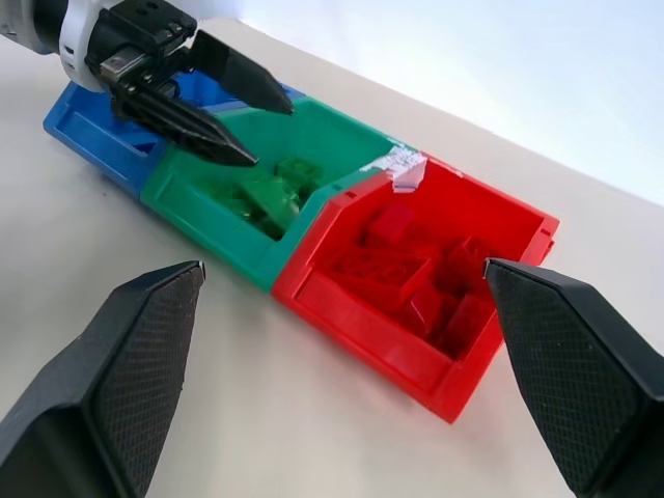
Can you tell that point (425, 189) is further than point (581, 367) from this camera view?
Yes

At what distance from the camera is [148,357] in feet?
0.230

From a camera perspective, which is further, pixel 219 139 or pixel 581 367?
pixel 219 139

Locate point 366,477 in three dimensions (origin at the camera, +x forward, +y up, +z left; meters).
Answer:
(0.193, -0.109, -0.019)

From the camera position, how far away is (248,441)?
19.6 cm

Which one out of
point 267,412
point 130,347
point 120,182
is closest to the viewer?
point 130,347

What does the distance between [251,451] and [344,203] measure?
0.473 ft

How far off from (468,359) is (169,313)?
0.576 ft

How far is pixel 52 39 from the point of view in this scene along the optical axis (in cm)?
22.8

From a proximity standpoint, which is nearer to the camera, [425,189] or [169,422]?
[169,422]

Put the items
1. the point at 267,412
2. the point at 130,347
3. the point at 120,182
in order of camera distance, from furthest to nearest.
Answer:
the point at 120,182
the point at 267,412
the point at 130,347

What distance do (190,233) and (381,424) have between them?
0.552 ft

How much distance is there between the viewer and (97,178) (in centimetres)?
33.3

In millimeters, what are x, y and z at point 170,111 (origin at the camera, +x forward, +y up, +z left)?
(223, 74, 84)

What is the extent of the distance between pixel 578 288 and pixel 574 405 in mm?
20

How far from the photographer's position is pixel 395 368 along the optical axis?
228 mm

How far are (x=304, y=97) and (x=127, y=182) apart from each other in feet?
0.547

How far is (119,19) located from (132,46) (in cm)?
1.3

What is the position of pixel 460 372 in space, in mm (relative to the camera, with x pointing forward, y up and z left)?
(214, -65, -70)

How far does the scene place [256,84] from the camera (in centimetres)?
26.7

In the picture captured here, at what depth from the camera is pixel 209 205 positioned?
10.61 inches

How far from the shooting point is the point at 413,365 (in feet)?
0.740

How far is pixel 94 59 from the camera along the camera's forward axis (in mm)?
214
